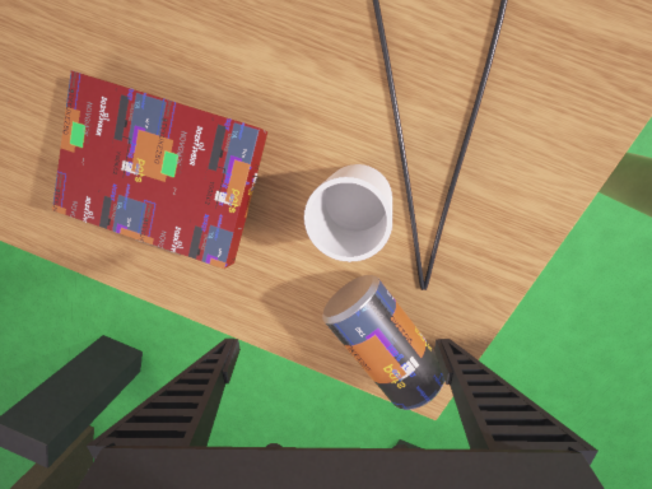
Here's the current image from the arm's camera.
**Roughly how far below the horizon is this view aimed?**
around 65 deg

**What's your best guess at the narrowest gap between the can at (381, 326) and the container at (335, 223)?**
around 0.037 metres

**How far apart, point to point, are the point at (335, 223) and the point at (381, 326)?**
around 0.103 metres

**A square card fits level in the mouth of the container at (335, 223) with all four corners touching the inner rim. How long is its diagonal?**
around 0.060 metres

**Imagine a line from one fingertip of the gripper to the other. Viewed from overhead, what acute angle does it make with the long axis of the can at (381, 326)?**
around 53 deg

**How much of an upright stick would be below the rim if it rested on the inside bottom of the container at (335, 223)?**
around 0.056 metres

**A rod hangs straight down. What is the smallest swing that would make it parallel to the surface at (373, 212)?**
around 90 deg

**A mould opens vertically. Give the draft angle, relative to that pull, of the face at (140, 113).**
around 77 deg

